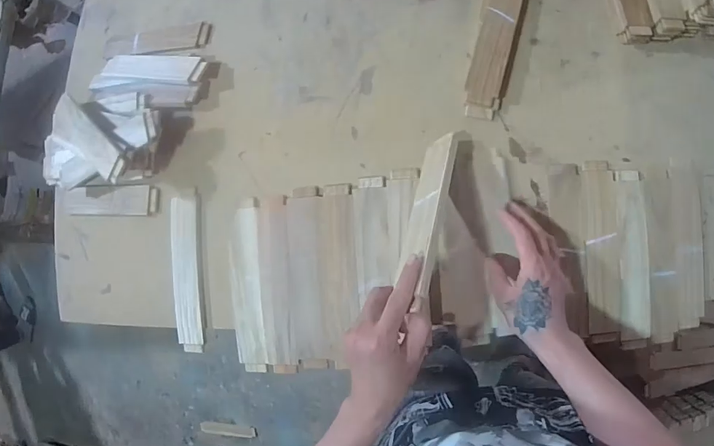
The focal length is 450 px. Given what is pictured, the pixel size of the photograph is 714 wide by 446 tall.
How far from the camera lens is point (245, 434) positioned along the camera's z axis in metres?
1.49

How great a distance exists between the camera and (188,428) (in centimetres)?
153.2

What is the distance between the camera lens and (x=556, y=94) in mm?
546

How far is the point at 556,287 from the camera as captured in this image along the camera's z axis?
452 mm

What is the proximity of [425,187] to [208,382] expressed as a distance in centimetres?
132.3

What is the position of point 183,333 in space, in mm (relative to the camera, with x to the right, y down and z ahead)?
(-266, 160, 625)

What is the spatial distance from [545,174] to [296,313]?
1.237 feet

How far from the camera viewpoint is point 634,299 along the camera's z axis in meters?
0.50

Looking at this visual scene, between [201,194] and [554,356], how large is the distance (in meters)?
0.52

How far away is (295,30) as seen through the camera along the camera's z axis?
621mm

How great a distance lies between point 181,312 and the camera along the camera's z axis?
62.6cm

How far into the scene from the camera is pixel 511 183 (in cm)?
54.6

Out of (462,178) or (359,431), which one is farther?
(462,178)

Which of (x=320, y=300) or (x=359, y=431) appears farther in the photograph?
(x=320, y=300)

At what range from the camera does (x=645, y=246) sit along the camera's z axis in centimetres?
49.8

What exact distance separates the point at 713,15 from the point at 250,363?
0.80m

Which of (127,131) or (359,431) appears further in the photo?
(127,131)

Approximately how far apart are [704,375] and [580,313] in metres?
0.78

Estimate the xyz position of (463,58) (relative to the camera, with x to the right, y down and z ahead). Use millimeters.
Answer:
(138, -227, 574)

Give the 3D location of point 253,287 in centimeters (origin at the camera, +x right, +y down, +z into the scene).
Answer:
(-14.6, 8.8, 61.0)

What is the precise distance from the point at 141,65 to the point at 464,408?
2.359 ft
